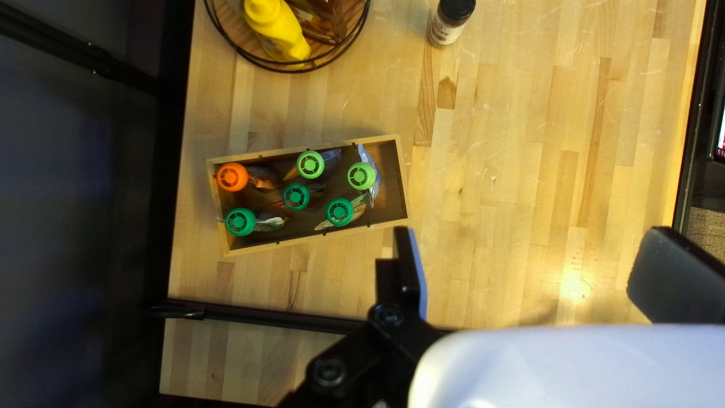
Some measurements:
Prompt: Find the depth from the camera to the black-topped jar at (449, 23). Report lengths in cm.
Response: 51.0 centimeters.

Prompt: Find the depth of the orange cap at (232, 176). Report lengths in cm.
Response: 44.8 centimeters.

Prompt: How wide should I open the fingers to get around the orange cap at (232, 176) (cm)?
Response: 3.4 centimeters.

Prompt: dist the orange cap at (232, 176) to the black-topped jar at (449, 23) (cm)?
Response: 33.5 centimeters.

